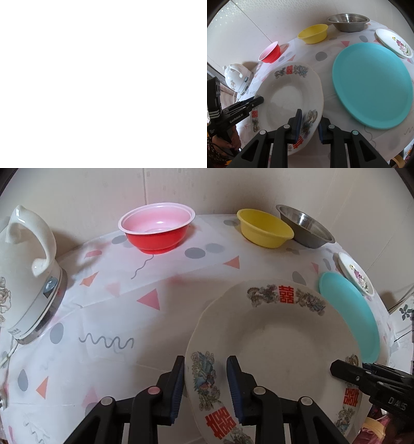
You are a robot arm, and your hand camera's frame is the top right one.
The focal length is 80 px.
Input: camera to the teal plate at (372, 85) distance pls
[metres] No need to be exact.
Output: 0.11 m.
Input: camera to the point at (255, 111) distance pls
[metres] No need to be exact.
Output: 0.17 m.
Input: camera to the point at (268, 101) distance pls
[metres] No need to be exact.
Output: 0.18 m.
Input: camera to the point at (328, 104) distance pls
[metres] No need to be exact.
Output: 0.14 m.
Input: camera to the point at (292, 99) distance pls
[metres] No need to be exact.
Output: 0.16 m.
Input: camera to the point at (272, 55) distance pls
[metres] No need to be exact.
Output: 0.29 m.
